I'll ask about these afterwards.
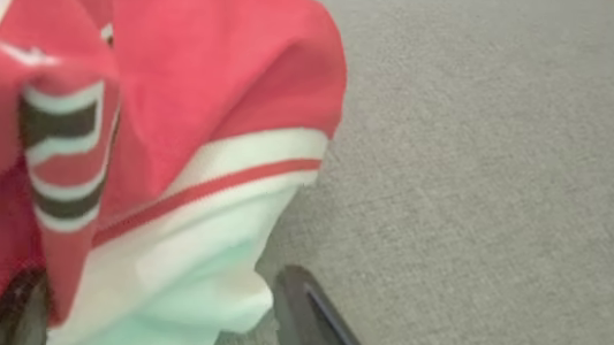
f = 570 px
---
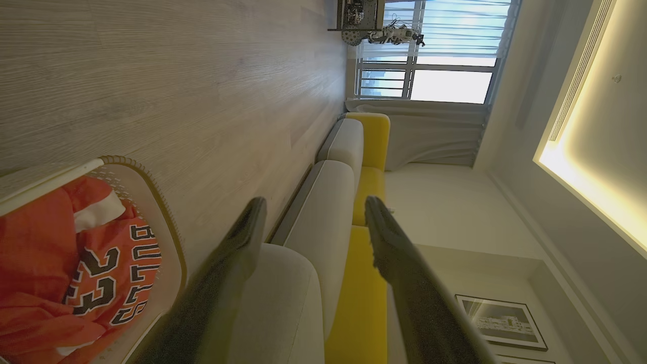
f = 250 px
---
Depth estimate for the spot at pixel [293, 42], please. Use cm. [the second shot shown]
132.8 cm
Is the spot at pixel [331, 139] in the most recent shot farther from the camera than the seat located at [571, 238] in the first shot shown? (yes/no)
yes
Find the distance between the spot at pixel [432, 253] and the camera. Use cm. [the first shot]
25.4 cm
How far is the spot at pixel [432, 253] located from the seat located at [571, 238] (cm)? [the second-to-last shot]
8.4 cm
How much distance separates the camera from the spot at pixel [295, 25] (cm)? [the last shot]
134.7 cm
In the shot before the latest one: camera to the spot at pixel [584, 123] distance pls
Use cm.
37.2 cm
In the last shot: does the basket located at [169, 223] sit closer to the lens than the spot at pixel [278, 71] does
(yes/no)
yes
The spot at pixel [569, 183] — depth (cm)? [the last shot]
242.3 cm
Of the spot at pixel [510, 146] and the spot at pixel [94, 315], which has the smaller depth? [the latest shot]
the spot at pixel [94, 315]
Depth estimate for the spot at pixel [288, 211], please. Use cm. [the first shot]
23.5 cm
